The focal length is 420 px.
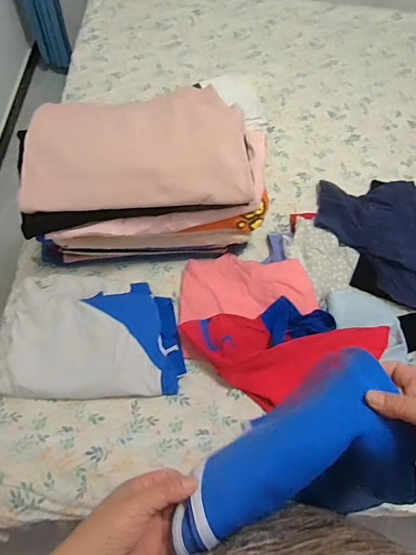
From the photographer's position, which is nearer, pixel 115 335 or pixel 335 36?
pixel 115 335

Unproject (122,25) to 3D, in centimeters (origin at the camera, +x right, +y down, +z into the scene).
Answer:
(-31.1, -91.7, 152.6)

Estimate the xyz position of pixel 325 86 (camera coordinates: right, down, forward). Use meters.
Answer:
(0.417, -0.679, 1.472)

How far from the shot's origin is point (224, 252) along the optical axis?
1115 millimetres

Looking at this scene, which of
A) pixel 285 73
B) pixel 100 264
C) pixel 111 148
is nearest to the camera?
pixel 111 148

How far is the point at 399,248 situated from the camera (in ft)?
3.59

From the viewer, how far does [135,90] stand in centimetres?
137.5

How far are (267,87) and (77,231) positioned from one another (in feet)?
3.05

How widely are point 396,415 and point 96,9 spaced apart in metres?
1.72

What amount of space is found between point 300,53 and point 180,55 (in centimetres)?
45.0

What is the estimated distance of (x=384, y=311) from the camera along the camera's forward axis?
3.487 ft

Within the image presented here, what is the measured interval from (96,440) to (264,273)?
0.55 m

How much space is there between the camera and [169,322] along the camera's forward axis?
1.03m

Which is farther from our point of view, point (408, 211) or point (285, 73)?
point (285, 73)

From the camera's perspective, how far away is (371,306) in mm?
1075

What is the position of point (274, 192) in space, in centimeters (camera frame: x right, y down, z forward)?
(19.9, -25.4, 124.9)

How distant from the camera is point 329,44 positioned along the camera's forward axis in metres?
1.58

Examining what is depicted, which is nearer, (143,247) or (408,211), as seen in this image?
(143,247)

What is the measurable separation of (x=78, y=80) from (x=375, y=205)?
102.5 cm

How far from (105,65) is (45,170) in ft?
2.41

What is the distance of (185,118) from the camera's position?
0.89 meters

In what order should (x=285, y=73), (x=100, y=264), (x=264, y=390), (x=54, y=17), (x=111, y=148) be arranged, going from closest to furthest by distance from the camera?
(x=111, y=148)
(x=264, y=390)
(x=100, y=264)
(x=285, y=73)
(x=54, y=17)

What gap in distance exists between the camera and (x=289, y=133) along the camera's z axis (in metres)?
1.36
